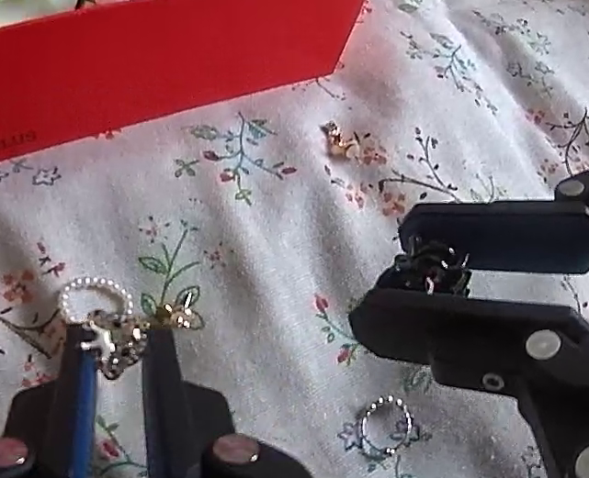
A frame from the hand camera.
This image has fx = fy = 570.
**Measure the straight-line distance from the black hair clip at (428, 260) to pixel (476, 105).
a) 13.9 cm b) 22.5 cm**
a) 13.9 cm

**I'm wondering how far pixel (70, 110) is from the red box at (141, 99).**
2.6 cm.

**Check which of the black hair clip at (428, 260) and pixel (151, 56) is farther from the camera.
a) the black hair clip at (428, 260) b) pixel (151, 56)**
b) pixel (151, 56)

